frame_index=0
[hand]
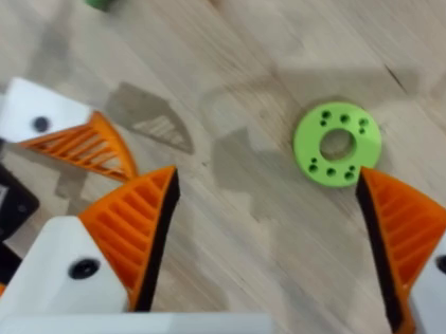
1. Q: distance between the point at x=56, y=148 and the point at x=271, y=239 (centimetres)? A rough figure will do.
25 centimeters
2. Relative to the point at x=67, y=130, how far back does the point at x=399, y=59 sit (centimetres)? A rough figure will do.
11 centimeters
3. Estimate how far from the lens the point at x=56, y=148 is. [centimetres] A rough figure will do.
28 centimeters
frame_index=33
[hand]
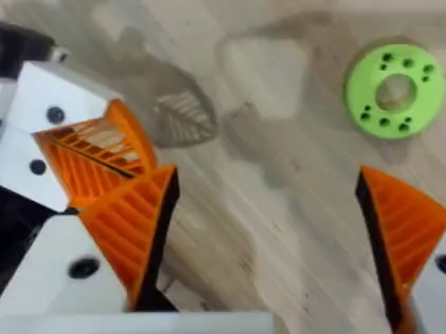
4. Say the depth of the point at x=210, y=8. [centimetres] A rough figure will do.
37 centimeters
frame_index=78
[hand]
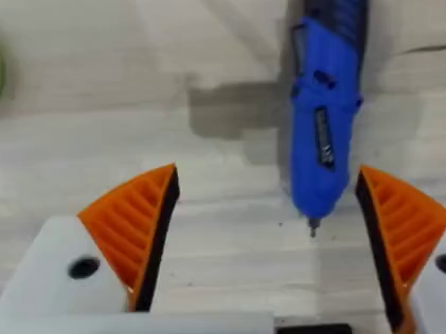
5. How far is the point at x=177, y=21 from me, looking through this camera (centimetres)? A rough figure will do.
30 centimeters
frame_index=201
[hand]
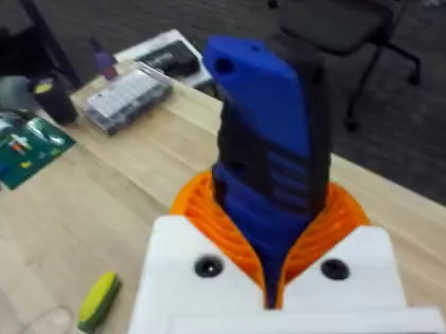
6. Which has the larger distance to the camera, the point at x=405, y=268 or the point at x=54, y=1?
The point at x=54, y=1
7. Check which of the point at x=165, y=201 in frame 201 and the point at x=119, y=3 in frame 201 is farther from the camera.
The point at x=119, y=3 in frame 201
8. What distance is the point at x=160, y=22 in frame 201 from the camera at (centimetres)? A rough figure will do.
306 centimeters
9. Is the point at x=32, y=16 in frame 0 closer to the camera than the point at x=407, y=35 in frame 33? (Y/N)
N
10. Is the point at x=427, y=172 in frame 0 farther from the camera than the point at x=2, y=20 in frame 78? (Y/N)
Y
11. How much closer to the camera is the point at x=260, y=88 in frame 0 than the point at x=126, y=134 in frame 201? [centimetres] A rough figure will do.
50 centimeters
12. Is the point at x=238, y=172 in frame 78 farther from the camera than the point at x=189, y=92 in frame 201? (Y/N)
N
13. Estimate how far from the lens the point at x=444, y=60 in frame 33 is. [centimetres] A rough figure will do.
35 centimeters
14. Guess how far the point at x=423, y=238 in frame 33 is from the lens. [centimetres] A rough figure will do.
13 centimeters
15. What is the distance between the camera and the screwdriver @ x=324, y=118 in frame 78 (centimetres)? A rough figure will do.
28 centimeters
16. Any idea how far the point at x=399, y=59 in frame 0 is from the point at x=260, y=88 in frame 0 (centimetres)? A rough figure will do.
15 centimeters
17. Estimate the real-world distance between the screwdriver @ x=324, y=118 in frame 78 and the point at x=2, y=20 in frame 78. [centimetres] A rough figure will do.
25 centimeters
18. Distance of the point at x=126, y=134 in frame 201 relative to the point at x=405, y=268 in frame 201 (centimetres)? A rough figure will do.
64 centimeters
